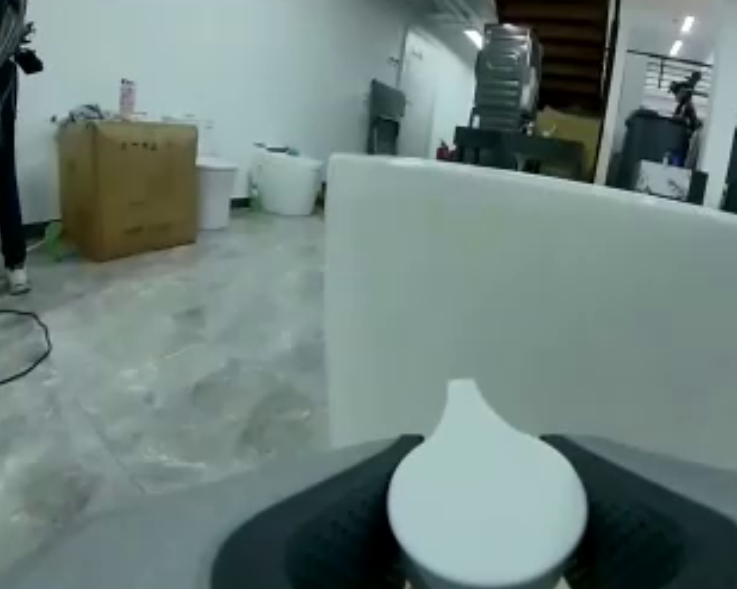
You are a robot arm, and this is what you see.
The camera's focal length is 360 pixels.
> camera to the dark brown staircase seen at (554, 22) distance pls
~2.95 metres.
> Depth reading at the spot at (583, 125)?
~2.43 metres.
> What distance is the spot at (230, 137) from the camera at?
~2.87 metres.
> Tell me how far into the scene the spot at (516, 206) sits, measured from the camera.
~0.22 metres.
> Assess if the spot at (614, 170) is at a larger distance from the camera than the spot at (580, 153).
Yes.
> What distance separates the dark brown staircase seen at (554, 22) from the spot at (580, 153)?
~2.25 metres.
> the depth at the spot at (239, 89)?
~2.77 metres.
